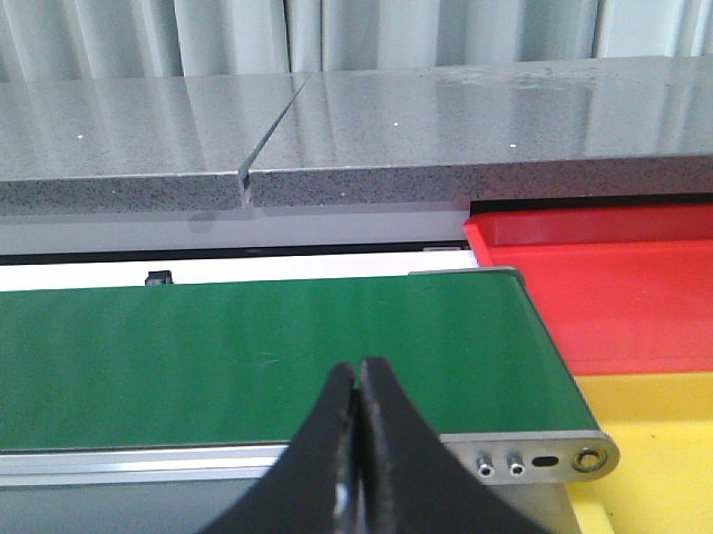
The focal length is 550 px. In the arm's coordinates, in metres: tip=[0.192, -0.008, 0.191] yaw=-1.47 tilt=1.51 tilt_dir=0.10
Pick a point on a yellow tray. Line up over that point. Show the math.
Yellow tray: pixel (657, 416)
Spot straight below the gripper: below the picture
Error right in the picture: about 0.177 m
Error up in the picture: about 0.176 m
Picture right, in the arm's axes = (cos(yaw), sin(yaw)) = (cos(-1.47), sin(-1.47)) = (0.101, -0.995)
Picture up, in the arm's axes = (-sin(yaw), cos(yaw)) = (0.995, 0.101)
Move = error right * picture right + error up * picture up = 0.177 * (0.101, -0.995) + 0.176 * (0.995, 0.101) = (0.193, -0.158) m
Goal = tip + move = (0.192, -0.008) + (0.193, -0.158) = (0.385, -0.166) m
Length of the move = sqrt(0.193^2 + (-0.158)^2) = 0.249 m
Lined up before the move (within 0.02 m)? 0.249 >= 0.02, so no
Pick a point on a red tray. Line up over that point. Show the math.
Red tray: pixel (619, 277)
Spot straight below the gripper: below the picture
Error right in the picture: about 0.230 m
Error up in the picture: about 0.354 m
Picture right, in the arm's axes = (cos(yaw), sin(yaw)) = (cos(-1.47), sin(-1.47)) = (0.101, -0.995)
Picture up, in the arm's axes = (-sin(yaw), cos(yaw)) = (0.995, 0.101)
Move = error right * picture right + error up * picture up = 0.230 * (0.101, -0.995) + 0.354 * (0.995, 0.101) = (0.375, -0.193) m
Goal = tip + move = (0.192, -0.008) + (0.375, -0.193) = (0.567, -0.201) m
Length of the move = sqrt(0.375^2 + (-0.193)^2) = 0.422 m
Lined up before the move (within 0.02 m)? 0.422 >= 0.02, so no
